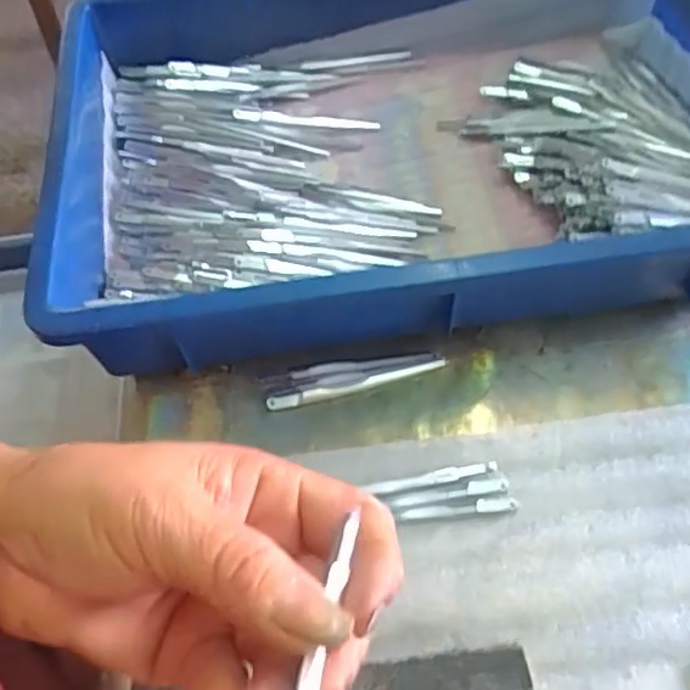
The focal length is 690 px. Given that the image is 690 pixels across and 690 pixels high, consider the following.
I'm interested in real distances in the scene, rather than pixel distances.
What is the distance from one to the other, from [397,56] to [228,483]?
1.417ft

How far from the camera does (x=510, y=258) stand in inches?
13.43

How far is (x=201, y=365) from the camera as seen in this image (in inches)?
15.47

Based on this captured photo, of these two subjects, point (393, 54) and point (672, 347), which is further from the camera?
point (393, 54)

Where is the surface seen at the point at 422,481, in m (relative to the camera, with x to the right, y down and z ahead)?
(0.040, 0.071, 0.356)

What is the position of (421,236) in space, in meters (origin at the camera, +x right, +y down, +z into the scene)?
(0.049, -0.069, 0.443)

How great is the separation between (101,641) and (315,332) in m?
0.215

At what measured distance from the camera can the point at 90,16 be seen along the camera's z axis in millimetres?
498

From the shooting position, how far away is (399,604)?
1.059 ft

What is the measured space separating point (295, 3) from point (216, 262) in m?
0.222

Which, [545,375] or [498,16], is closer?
[545,375]

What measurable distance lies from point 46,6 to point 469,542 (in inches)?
43.82

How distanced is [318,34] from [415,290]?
277 millimetres

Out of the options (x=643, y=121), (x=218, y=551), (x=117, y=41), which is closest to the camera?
(x=218, y=551)

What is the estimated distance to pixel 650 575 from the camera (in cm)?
32.4

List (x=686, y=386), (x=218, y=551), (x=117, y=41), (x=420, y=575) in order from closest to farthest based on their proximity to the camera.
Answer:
(x=218, y=551) → (x=420, y=575) → (x=686, y=386) → (x=117, y=41)

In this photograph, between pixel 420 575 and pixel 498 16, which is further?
pixel 498 16

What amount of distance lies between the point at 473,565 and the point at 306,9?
1.323 ft

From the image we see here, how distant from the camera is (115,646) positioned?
0.206 meters

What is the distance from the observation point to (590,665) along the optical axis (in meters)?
0.306

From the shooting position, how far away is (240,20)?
505 millimetres

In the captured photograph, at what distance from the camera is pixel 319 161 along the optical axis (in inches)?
19.15

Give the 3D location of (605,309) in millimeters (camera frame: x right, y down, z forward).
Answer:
(151, -20, 397)
